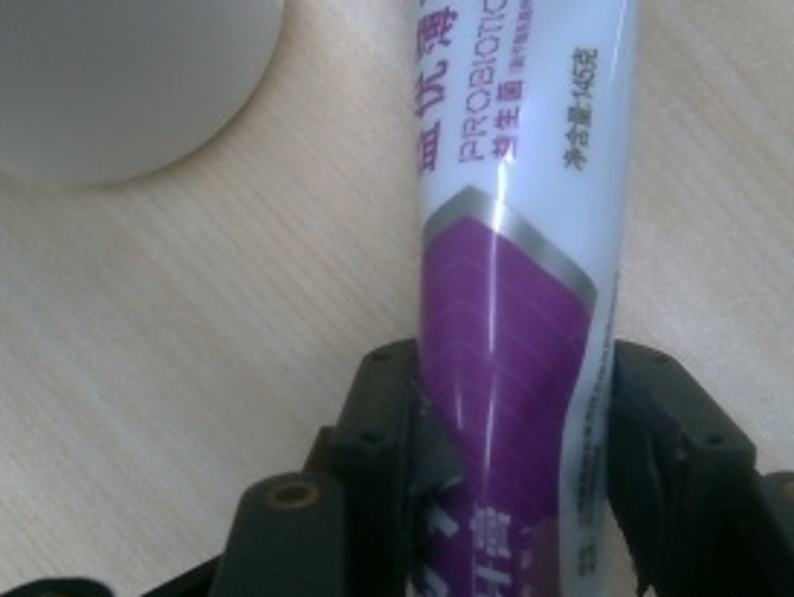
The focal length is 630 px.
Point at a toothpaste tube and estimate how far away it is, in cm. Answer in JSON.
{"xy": [525, 62], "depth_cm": 7.1}
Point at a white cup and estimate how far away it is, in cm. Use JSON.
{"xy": [73, 91], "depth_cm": 7.9}
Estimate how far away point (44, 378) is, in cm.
11.3
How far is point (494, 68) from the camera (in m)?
0.072
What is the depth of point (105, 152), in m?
0.097
